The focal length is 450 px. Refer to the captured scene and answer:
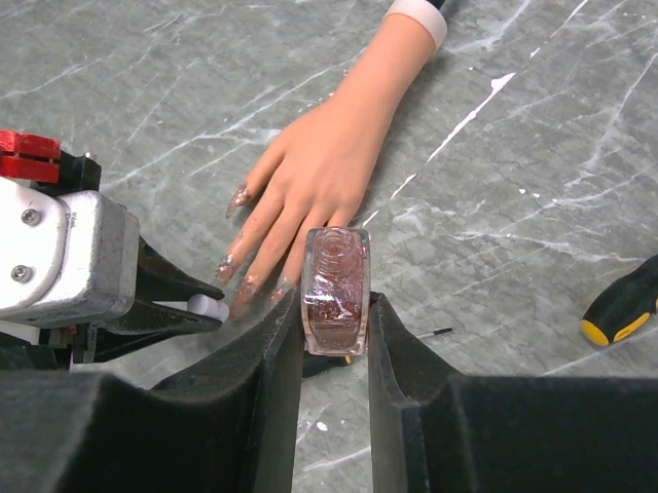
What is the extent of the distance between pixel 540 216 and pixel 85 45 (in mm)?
447

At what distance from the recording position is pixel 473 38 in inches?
14.14

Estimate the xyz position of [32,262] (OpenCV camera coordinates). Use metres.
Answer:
(-0.101, 0.005, 0.157)

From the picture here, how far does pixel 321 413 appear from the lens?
325 mm

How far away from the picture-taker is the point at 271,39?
0.400 meters

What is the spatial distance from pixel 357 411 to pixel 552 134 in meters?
0.254

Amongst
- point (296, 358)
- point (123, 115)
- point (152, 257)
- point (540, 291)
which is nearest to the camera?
point (296, 358)

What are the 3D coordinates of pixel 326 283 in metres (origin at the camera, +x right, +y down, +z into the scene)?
(-0.001, 0.011, 0.131)

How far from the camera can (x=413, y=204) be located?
34.1cm

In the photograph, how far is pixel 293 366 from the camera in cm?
11.2

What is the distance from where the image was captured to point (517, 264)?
0.315 m

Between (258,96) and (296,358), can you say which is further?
(258,96)

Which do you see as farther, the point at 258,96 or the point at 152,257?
the point at 258,96

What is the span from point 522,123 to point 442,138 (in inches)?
2.44

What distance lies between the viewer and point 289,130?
346mm

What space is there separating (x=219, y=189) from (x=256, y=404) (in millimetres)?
326

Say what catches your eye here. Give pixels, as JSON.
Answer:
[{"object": "clear bottle", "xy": [335, 277]}]

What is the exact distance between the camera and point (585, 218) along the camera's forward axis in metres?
0.312
